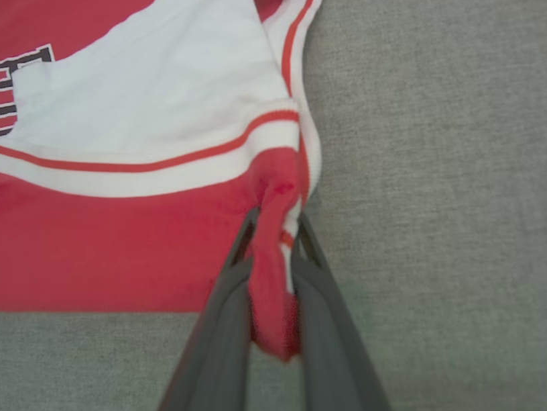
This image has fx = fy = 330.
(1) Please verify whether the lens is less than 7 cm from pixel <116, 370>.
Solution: No.
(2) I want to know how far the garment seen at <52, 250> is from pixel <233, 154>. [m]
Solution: 0.099
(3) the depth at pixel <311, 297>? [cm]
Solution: 7.2
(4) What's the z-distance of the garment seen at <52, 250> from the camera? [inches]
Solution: 6.1
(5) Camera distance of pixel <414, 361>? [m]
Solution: 0.120
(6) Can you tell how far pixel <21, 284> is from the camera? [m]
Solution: 0.155
